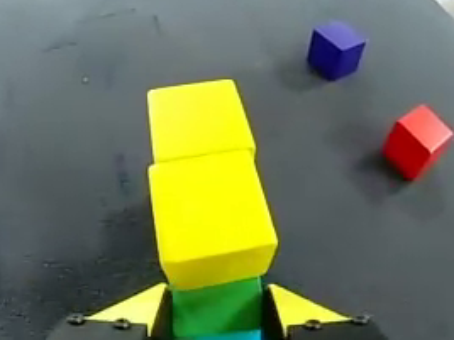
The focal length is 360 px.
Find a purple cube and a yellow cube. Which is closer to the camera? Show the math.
Purple cube: pixel (337, 46), depth ≈ 23.3 cm
Yellow cube: pixel (217, 239), depth ≈ 8.7 cm
Depths: 8.7 < 23.3
Closer: yellow cube
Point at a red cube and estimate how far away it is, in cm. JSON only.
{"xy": [420, 137], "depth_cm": 18.5}
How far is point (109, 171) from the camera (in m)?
0.20
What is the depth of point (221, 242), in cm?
8.7
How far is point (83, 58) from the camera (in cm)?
26.9
